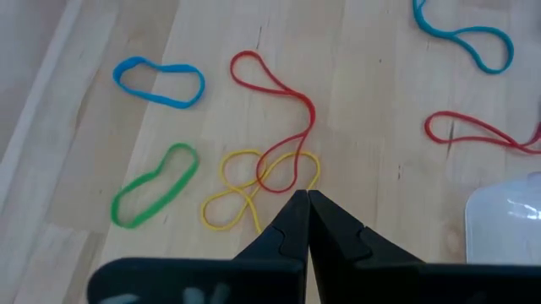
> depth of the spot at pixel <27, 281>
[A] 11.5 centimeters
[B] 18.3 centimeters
[B] 18.3 centimeters
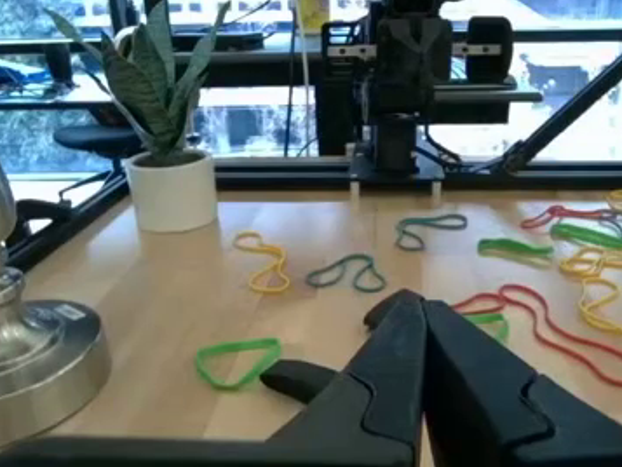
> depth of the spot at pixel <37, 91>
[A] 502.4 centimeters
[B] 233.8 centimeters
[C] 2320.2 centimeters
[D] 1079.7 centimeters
[B] 233.8 centimeters
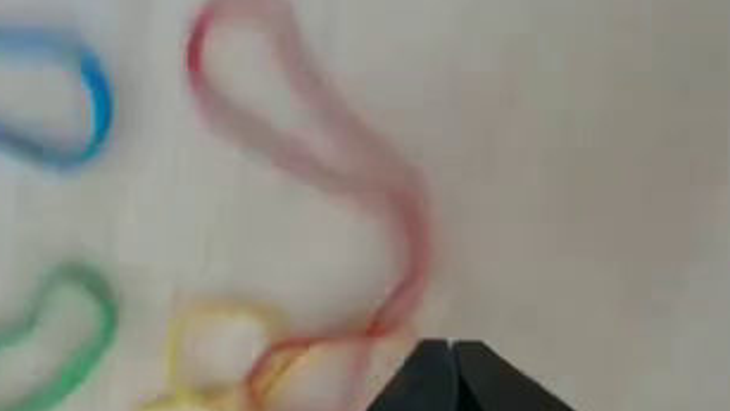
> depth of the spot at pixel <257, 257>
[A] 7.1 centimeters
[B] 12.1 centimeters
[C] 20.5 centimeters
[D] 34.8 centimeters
[C] 20.5 centimeters
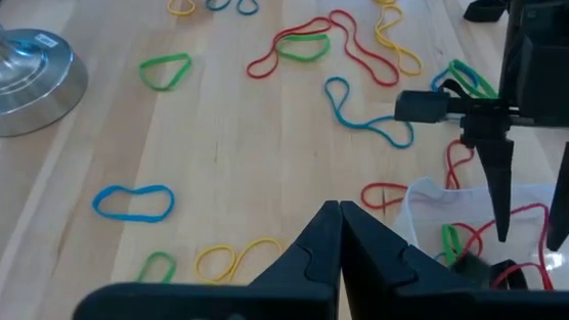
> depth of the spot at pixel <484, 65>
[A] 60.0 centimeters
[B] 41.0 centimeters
[B] 41.0 centimeters
